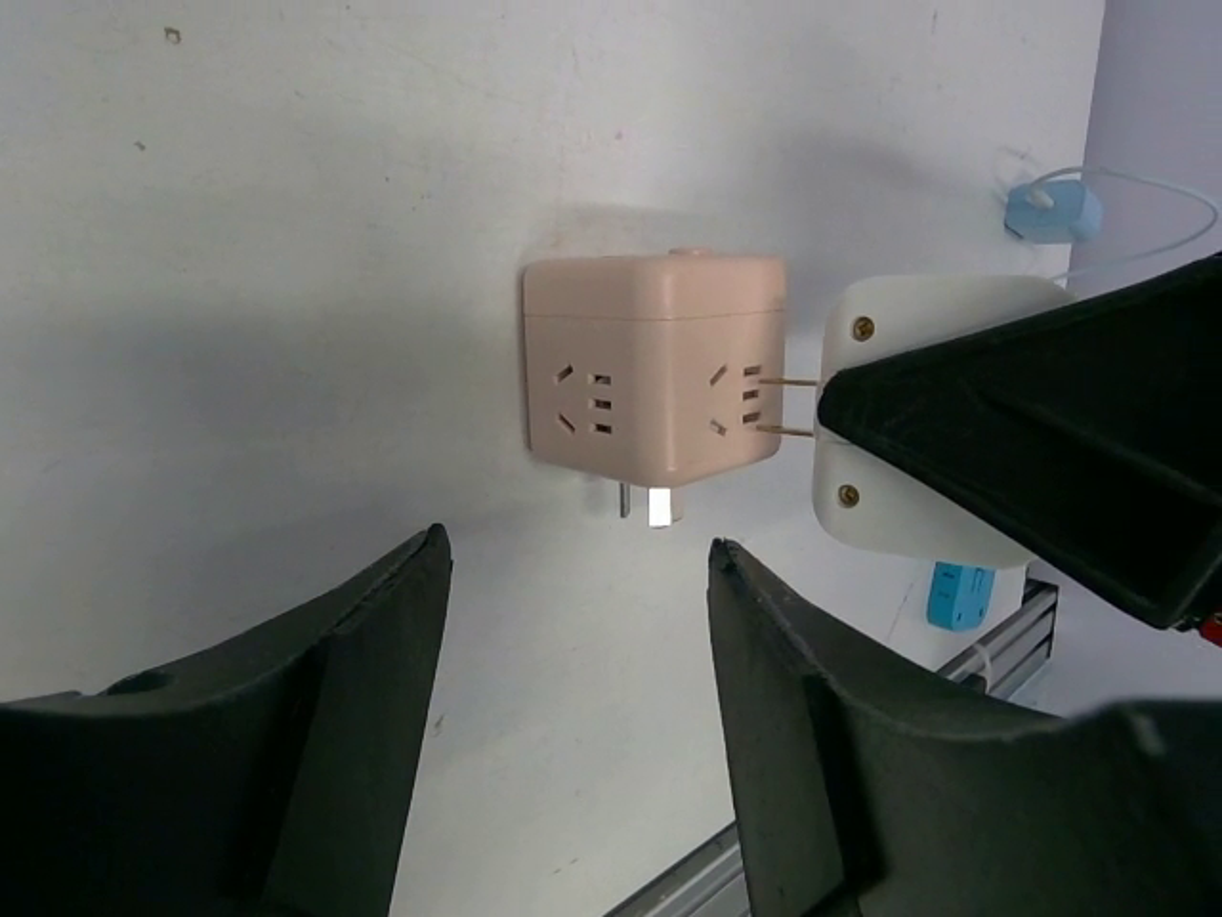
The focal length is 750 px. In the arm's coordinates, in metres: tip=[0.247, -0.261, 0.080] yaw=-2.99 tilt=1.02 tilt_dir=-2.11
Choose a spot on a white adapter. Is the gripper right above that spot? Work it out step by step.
White adapter: pixel (655, 354)
Where the gripper would land: (397, 498)
Gap right in the image ≈ 0.037 m
Gap up in the image ≈ 0.039 m
Image right, in the arm's axes = (cos(yaw), sin(yaw)) = (cos(-2.99), sin(-2.99)) = (-0.989, -0.151)
Image up, in the arm's axes = (-sin(yaw), cos(yaw)) = (0.151, -0.989)
Move = gap right * image right + gap up * image up = 0.037 * (-0.989, -0.151) + 0.039 * (0.151, -0.989) = (-0.031, -0.044) m
New position = tip + move = (0.247, -0.261) + (-0.031, -0.044) = (0.216, -0.305) m
Distance to move = sqrt((-0.031)^2 + (-0.044)^2) = 0.054 m
Lined up (within 0.02 m)? 0.054 >= 0.02, so no
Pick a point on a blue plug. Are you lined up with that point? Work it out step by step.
Blue plug: pixel (1062, 214)
Where the gripper would land: (397, 498)
Gap right in the image ≈ 0.408 m
Gap up in the image ≈ 0.119 m
Image right, in the arm's axes = (cos(yaw), sin(yaw)) = (cos(-2.99), sin(-2.99)) = (-0.989, -0.151)
Image up, in the arm's axes = (-sin(yaw), cos(yaw)) = (0.151, -0.989)
Move = gap right * image right + gap up * image up = 0.408 * (-0.989, -0.151) + 0.119 * (0.151, -0.989) = (-0.386, -0.179) m
New position = tip + move = (0.247, -0.261) + (-0.386, -0.179) = (-0.139, -0.440) m
Distance to move = sqrt((-0.386)^2 + (-0.179)^2) = 0.425 m
Lined up (within 0.02 m)? 0.425 >= 0.02, so no
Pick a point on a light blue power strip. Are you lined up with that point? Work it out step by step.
Light blue power strip: pixel (961, 591)
Where the gripper would land: (397, 498)
Gap right in the image ≈ 0.371 m
Gap up in the image ≈ -0.108 m
Image right, in the arm's axes = (cos(yaw), sin(yaw)) = (cos(-2.99), sin(-2.99)) = (-0.989, -0.151)
Image up, in the arm's axes = (-sin(yaw), cos(yaw)) = (0.151, -0.989)
Move = gap right * image right + gap up * image up = 0.371 * (-0.989, -0.151) + (-0.108) * (0.151, -0.989) = (-0.383, 0.051) m
New position = tip + move = (0.247, -0.261) + (-0.383, 0.051) = (-0.136, -0.210) m
Distance to move = sqrt((-0.383)^2 + 0.051^2) = 0.386 m
Lined up (within 0.02 m)? 0.386 >= 0.02, so no
